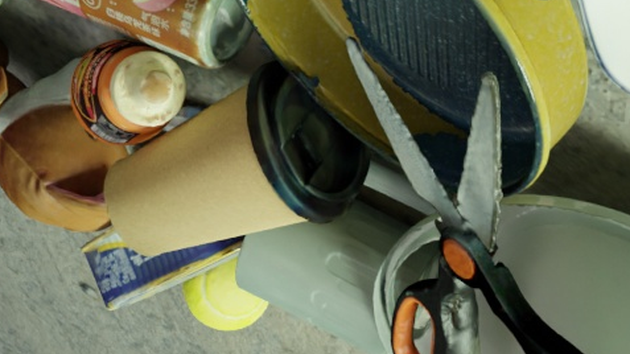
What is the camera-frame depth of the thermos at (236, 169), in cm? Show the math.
Opposite edges: (127, 247), (329, 114)
Real size parallel to the image plane ≈ 13.5 cm
Apparent size = √((329 − 127)² + (247 − 114)²) = 242 px
Focal length ≈ 1210 px
Depth = focal length × real size ÷ apparent size = 1210 × 13.5 ÷ 242 = 67.5 cm
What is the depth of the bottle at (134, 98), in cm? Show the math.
Opposite edges: (69, 92), (185, 92)
Real size parallel to the image plane ≈ 6.7 cm
Apparent size = 185 − 69 = 116 px
Depth = focal length × real size ÷ apparent size = 1210 × 6.7 ÷ 116 = 69.9 cm
